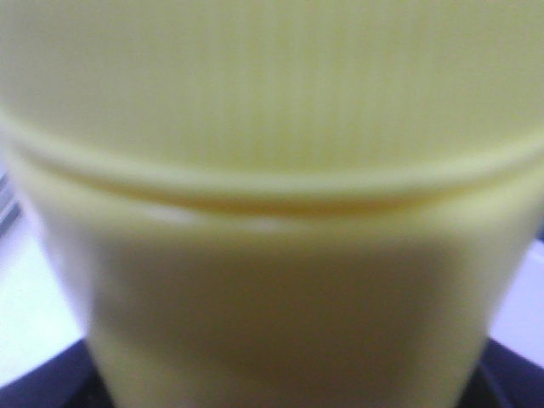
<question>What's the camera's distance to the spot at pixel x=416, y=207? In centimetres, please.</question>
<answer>34.7 cm.</answer>
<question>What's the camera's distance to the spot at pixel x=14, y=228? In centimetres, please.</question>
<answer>27.2 cm.</answer>
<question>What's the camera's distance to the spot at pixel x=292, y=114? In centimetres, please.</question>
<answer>38.1 cm.</answer>
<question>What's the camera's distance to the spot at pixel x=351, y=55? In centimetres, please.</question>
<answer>38.3 cm.</answer>
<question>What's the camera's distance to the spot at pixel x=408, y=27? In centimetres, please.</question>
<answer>37.7 cm.</answer>
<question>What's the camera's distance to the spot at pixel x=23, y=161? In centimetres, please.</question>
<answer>37.7 cm.</answer>
